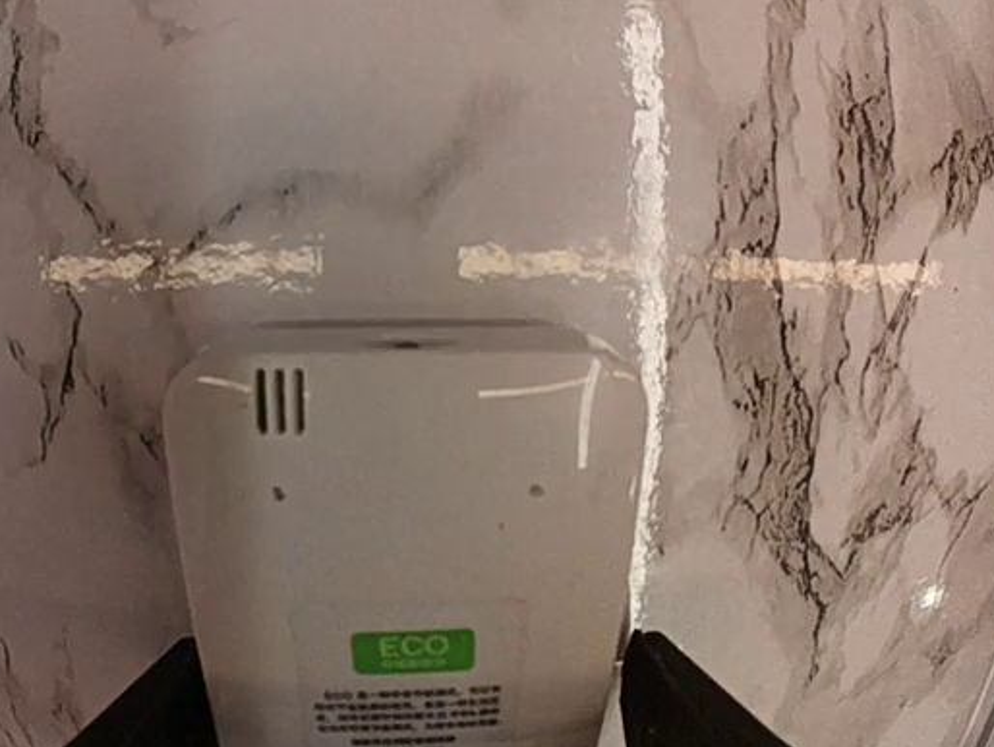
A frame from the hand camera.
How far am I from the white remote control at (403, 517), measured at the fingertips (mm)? The white remote control at (403, 517) lies roughly 38 mm from the fingertips.
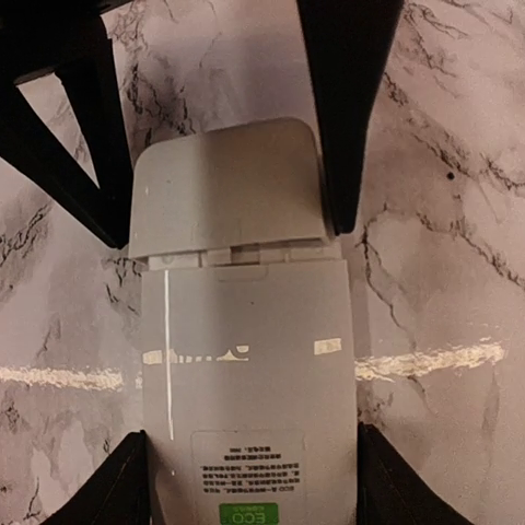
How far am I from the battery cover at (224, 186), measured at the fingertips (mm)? The battery cover at (224, 186) lies roughly 71 mm from the fingertips.
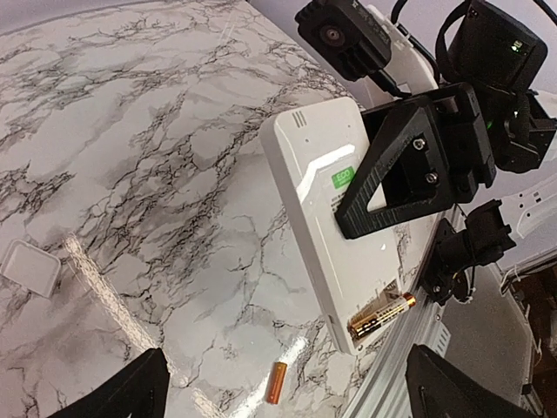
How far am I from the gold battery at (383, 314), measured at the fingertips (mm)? The gold battery at (383, 314) lies roughly 85 mm from the fingertips.
